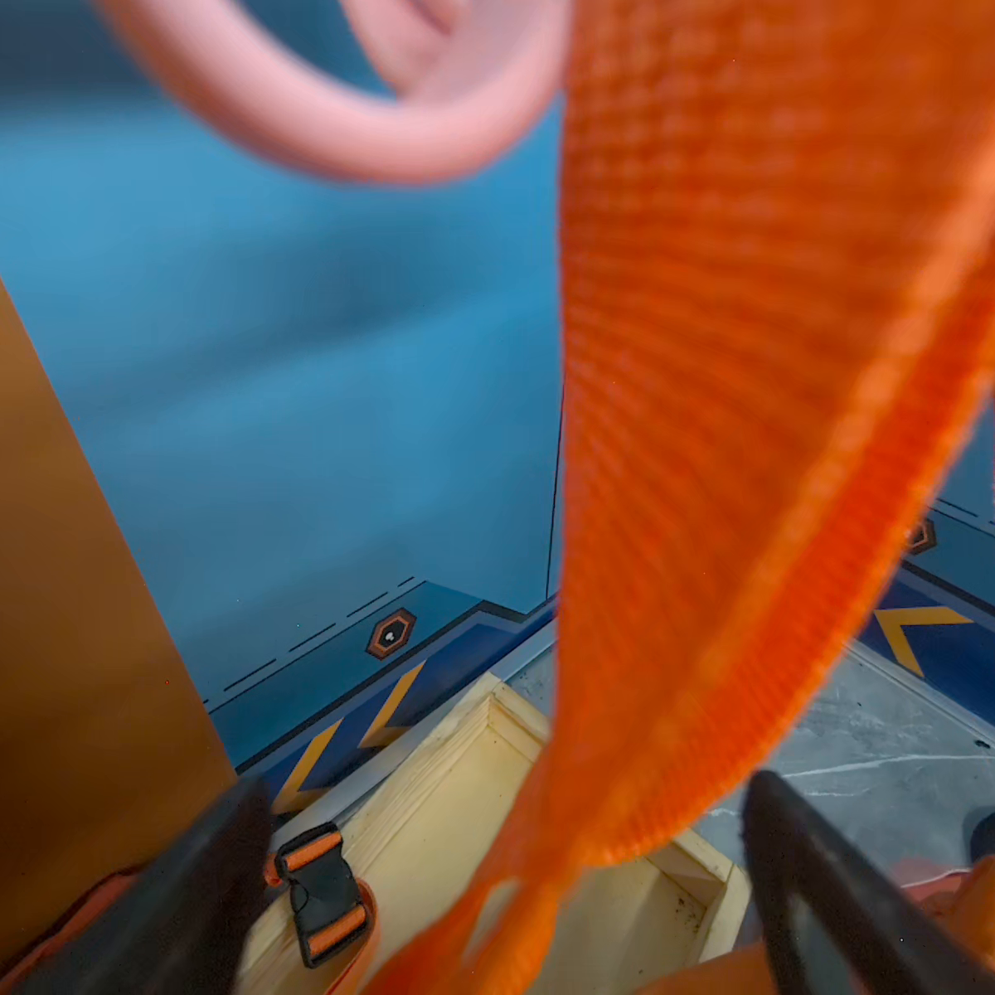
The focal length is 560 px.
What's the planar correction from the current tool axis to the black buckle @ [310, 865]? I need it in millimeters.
left: 125 mm and down: 265 mm
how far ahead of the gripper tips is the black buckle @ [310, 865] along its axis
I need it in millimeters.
148 mm
